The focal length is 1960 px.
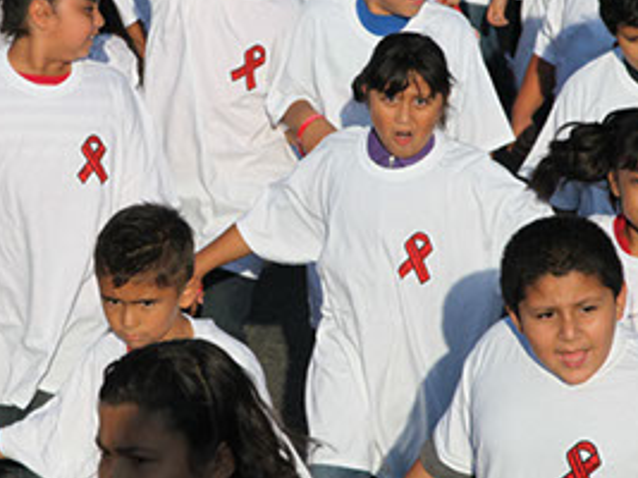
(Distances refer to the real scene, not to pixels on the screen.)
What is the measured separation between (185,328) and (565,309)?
95 centimetres

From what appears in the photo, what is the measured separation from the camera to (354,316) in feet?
18.7

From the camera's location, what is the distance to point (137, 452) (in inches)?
140

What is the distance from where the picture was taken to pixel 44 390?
610 cm

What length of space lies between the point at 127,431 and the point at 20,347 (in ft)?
8.40

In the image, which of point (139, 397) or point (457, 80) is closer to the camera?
point (139, 397)

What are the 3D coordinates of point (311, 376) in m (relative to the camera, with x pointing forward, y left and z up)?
(5.86, 0.02, -0.41)

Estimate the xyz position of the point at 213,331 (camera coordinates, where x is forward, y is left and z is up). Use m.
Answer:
(4.83, 0.26, -0.23)

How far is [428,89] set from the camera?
5.45 meters

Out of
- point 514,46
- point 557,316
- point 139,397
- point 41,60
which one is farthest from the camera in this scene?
point 514,46

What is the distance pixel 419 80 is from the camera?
543 cm

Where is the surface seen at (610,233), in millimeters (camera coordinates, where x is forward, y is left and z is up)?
(5616, -826, 18)

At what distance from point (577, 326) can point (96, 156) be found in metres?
1.94

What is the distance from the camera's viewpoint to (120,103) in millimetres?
6007

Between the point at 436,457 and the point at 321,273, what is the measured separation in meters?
1.07

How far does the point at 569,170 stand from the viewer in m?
5.87

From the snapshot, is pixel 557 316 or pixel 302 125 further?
pixel 302 125

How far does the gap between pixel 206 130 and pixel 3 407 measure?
1395 millimetres

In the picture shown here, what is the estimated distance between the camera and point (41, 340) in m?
6.02

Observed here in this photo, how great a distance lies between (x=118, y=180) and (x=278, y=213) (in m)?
0.53

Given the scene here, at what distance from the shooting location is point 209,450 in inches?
144

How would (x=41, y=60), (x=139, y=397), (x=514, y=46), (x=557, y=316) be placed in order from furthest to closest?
(x=514, y=46) > (x=41, y=60) > (x=557, y=316) > (x=139, y=397)
